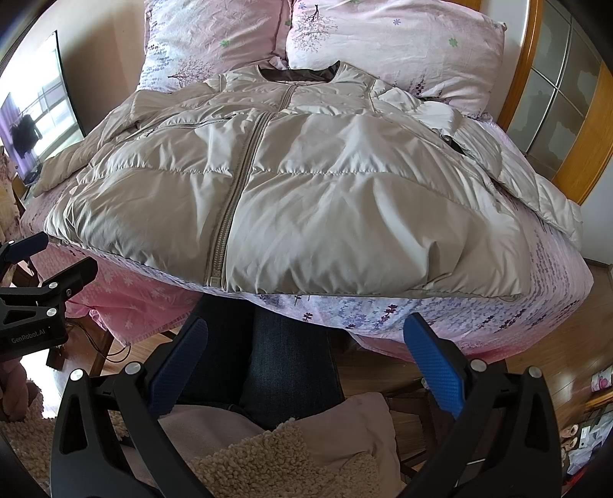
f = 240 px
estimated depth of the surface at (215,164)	7.4 in
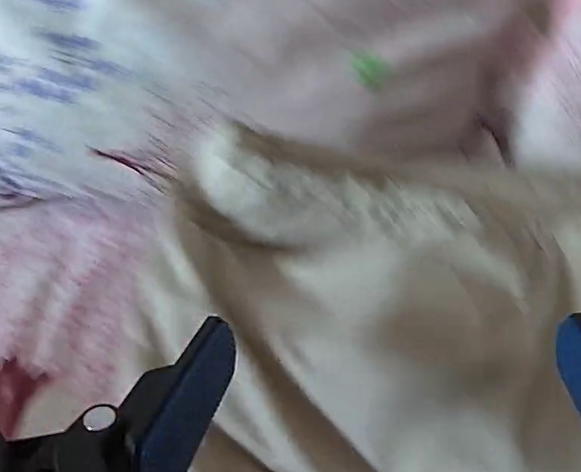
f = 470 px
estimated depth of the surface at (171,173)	11.9 in
